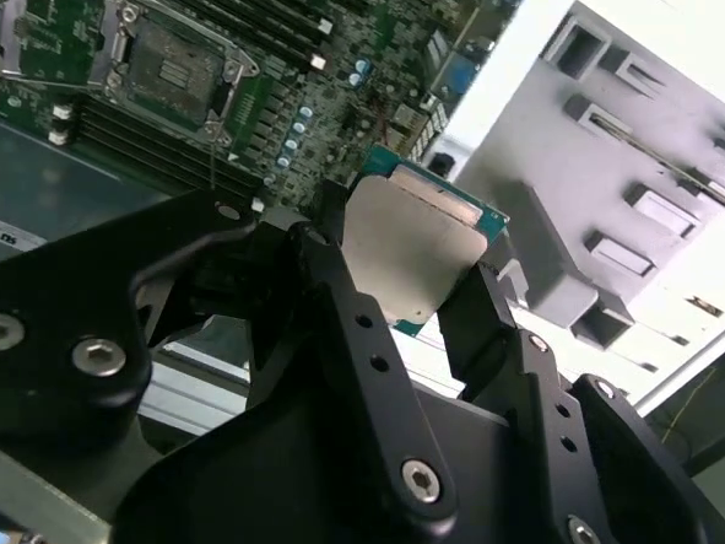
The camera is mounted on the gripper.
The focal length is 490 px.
Along the optical axis, pixel (282,62) is offset behind pixel (496,536) by 257 millimeters.
Depth-wise, of pixel (97,300) and pixel (400,248), the nearer is pixel (97,300).
Seen from the camera, pixel (231,36) lies at a depth of 320 millimeters.
Of pixel (239,54) and pixel (566,307), the more distant from the viewpoint is pixel (239,54).
The distance of pixel (239,54) from pixel (97,300) is about 298 millimeters.
